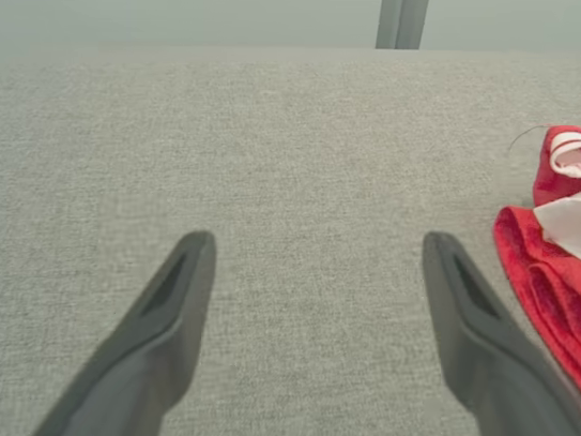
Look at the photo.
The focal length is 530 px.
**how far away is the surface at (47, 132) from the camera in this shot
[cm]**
30.5 centimeters or so.

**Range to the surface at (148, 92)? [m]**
I'd estimate 0.352 meters.

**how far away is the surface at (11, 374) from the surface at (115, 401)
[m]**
approx 0.139 meters

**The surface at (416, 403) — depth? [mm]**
The surface at (416, 403) sits about 182 millimeters away.

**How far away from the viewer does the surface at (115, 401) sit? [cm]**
It's 7.0 centimeters away.

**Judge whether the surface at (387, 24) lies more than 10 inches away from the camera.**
yes

